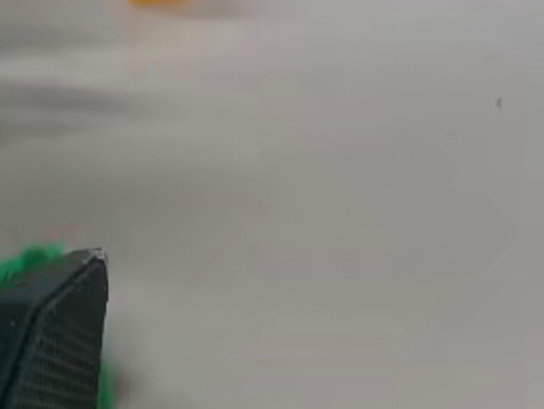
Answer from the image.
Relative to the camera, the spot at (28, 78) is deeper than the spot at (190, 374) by 11.7 centimeters.
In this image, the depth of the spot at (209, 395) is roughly 21.8 centimeters.
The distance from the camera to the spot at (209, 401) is 21.6 centimeters.
